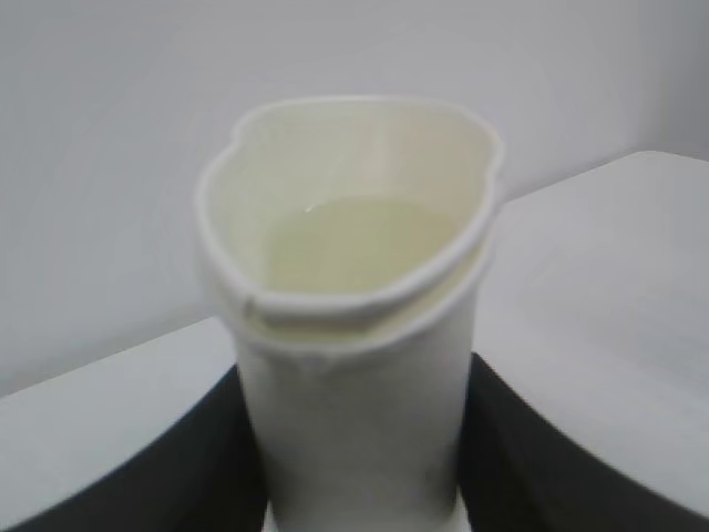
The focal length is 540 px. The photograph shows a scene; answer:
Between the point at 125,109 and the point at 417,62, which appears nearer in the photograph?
the point at 125,109

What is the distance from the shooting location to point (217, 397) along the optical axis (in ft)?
0.316

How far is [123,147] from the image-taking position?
0.355 metres

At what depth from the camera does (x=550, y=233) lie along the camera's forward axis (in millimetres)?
531

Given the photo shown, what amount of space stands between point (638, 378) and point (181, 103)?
34.3 cm

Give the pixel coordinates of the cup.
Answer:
(355, 333)

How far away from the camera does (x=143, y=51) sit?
13.18 inches

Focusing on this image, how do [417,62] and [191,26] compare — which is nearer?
[191,26]

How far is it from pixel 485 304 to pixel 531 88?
26.3 centimetres

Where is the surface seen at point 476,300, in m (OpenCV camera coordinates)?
(0.094, 0.041, 0.421)

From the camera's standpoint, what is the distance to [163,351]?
0.390 metres

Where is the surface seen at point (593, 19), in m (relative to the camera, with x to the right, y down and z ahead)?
(0.251, -0.240, 0.579)

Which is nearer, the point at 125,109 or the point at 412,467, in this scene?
the point at 412,467

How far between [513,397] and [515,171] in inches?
21.47

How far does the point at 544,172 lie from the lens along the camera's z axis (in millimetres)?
637

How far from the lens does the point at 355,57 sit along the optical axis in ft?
1.403

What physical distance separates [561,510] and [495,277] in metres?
0.411

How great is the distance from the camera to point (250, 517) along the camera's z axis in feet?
0.320
